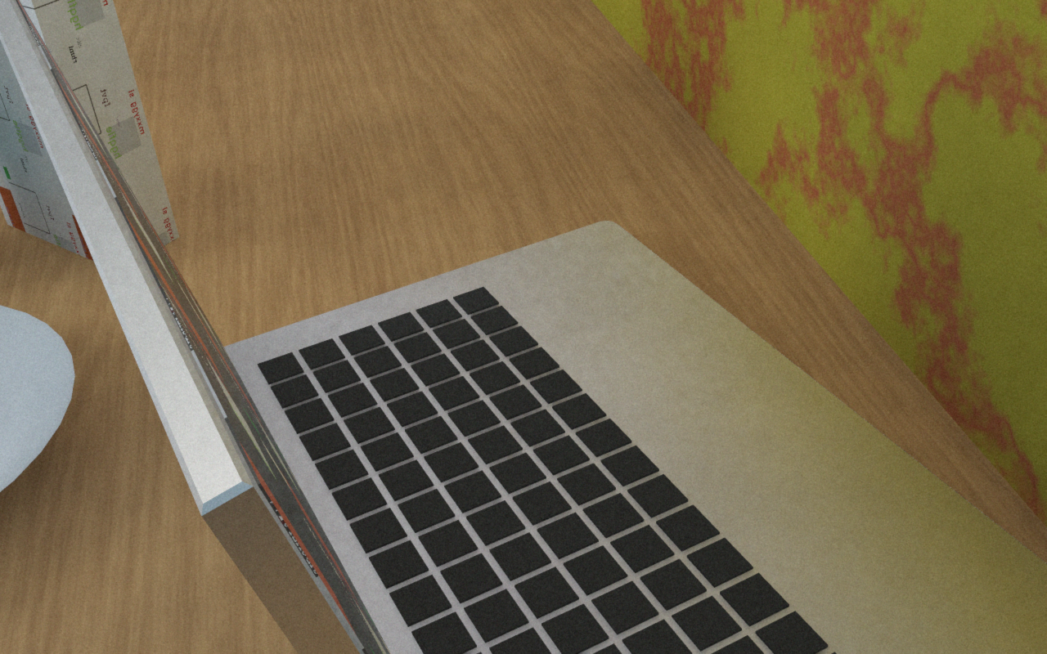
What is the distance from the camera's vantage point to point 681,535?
39.5 cm

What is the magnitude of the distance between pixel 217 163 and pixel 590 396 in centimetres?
33.6

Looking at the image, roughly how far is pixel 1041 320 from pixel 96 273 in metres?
0.451

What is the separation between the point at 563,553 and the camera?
391 millimetres

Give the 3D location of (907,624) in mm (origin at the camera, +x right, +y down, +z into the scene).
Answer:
(122, 95, 358)

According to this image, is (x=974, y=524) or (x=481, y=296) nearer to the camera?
(x=974, y=524)

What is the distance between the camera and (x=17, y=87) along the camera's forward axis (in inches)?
21.75

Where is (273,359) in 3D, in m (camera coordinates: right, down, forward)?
(-0.110, 0.014, 0.496)

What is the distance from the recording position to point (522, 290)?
529 mm

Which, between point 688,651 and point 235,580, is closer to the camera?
point 688,651

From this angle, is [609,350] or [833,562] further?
[609,350]

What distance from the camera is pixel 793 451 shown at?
1.402ft

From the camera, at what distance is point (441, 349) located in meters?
0.495

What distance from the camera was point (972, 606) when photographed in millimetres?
363

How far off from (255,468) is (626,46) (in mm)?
667

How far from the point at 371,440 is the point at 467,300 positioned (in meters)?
0.101

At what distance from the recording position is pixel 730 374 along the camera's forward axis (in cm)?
46.8

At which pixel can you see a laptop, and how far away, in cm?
[538,457], 43.3 cm
